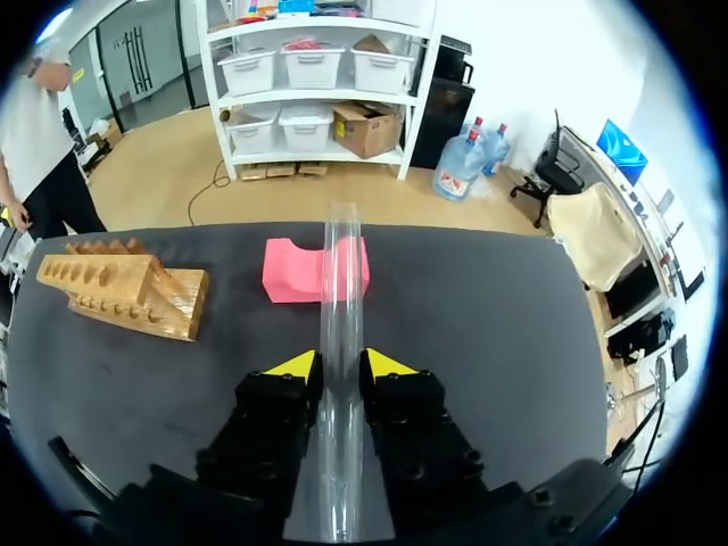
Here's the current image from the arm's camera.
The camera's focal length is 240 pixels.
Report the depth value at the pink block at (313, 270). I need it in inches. about 7.6 inches
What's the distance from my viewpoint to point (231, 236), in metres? about 0.238 metres
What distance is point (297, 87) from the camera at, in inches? about 37.6 inches
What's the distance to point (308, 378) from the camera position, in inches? about 3.4 inches
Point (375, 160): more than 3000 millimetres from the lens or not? no
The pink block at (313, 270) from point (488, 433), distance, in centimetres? about 21.9 centimetres
